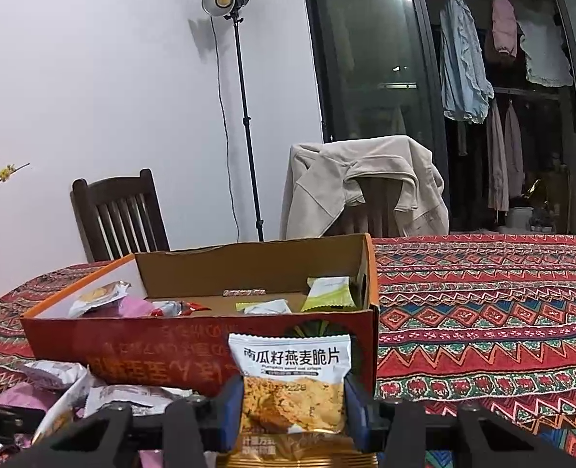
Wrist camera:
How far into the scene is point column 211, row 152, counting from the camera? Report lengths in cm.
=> 181.0 centimetres
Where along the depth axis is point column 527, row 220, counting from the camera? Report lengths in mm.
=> 3145 millimetres
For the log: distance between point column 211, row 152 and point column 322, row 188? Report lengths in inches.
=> 32.3 inches
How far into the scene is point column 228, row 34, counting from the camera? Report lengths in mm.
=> 1796 millimetres
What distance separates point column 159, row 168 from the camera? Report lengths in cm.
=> 138.3 centimetres
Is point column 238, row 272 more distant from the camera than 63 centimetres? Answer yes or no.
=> no
